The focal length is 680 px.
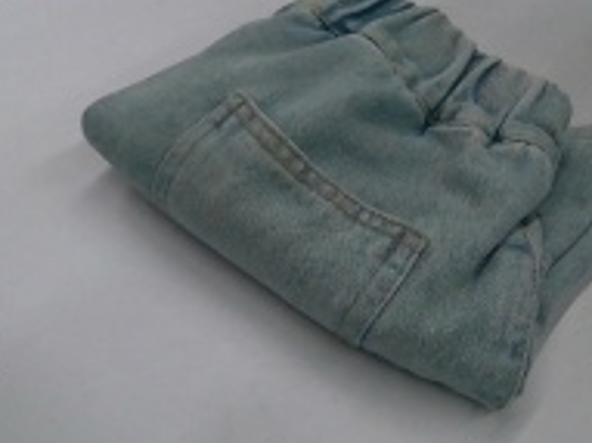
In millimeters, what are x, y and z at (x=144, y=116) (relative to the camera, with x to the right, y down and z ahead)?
(-61, -42, 268)

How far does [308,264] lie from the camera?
0.771 ft

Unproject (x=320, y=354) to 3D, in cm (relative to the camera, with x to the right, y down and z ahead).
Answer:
(0.9, 4.9, 24.8)

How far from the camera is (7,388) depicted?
22.8cm

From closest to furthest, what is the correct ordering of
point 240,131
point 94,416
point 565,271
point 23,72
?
point 94,416 < point 240,131 < point 565,271 < point 23,72

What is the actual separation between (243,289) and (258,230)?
0.036m

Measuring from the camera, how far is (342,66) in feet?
0.915

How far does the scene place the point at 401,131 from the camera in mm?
279

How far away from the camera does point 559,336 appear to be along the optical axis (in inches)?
10.31

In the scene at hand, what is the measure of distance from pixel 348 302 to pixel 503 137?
0.320 ft

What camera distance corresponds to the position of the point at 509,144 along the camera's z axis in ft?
0.881

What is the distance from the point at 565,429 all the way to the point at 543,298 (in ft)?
0.172

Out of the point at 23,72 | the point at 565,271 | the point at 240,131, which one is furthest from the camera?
the point at 23,72

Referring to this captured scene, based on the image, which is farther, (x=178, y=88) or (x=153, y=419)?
(x=178, y=88)

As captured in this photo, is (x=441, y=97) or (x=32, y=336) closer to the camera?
(x=32, y=336)

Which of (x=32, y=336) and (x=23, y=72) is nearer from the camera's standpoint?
(x=32, y=336)

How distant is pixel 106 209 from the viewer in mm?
292

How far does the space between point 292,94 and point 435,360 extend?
0.116m

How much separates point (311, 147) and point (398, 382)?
0.302 feet

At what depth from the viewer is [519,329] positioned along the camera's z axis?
219 millimetres

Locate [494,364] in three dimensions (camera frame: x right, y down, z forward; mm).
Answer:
(62, 45, 217)

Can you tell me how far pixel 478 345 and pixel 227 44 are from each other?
0.159m

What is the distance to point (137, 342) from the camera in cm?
24.6
